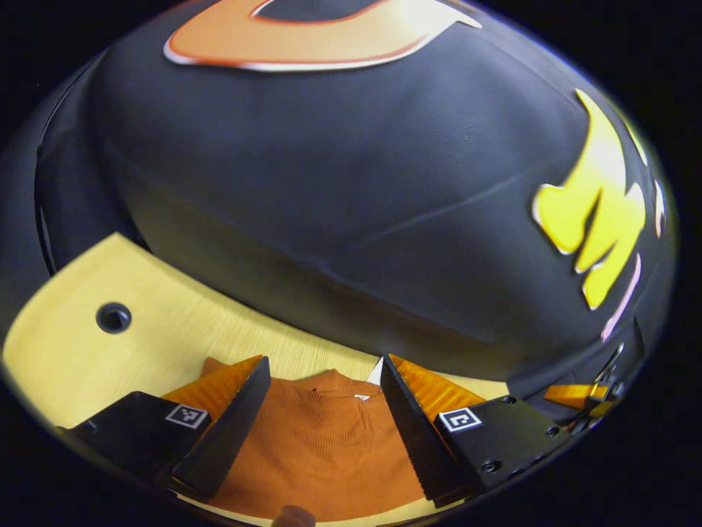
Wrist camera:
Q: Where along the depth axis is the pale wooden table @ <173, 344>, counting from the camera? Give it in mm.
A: 200
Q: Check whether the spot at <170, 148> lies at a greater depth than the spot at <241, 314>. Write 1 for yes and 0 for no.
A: 0
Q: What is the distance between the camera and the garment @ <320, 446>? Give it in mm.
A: 184
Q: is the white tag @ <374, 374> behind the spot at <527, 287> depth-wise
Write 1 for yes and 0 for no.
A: 1
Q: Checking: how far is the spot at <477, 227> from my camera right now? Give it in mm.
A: 161
